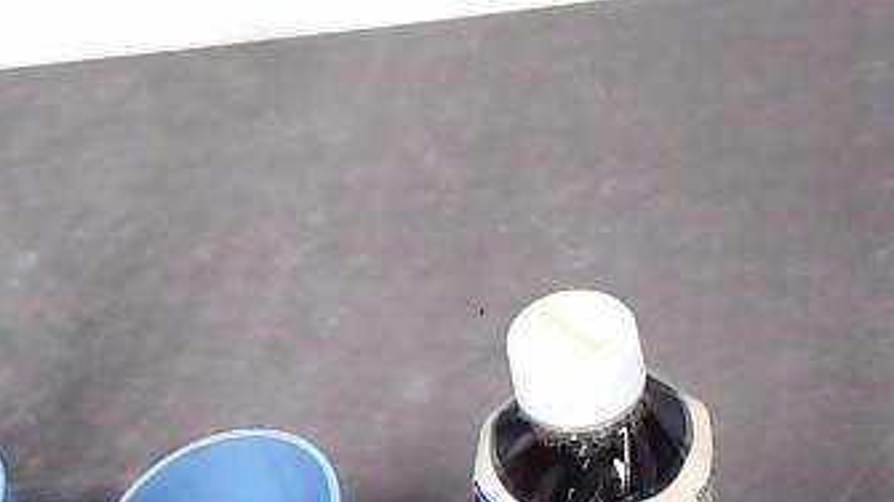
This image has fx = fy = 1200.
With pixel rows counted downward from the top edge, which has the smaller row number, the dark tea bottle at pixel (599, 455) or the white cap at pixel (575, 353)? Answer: The white cap
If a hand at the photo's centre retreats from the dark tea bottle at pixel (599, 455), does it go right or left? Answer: Left
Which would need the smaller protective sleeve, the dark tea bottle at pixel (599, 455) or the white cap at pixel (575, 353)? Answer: The white cap
